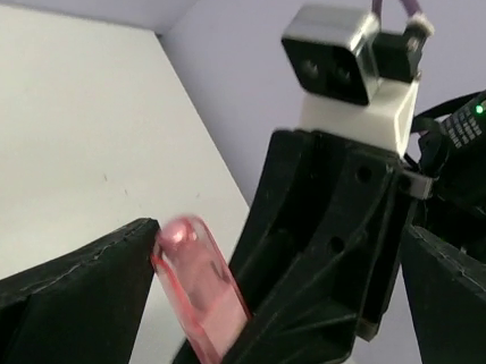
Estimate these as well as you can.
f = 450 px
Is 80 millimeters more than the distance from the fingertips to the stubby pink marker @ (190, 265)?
Yes.
